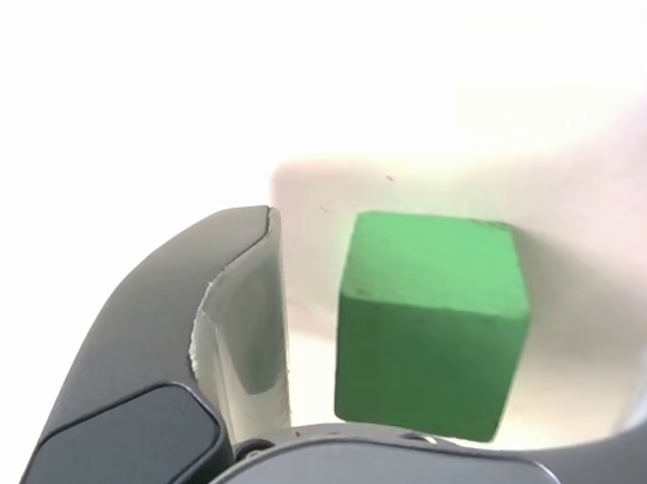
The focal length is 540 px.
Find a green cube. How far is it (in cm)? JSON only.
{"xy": [434, 315], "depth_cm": 10.9}
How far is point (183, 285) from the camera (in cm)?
8.9
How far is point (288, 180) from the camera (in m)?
0.148
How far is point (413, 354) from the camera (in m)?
0.114
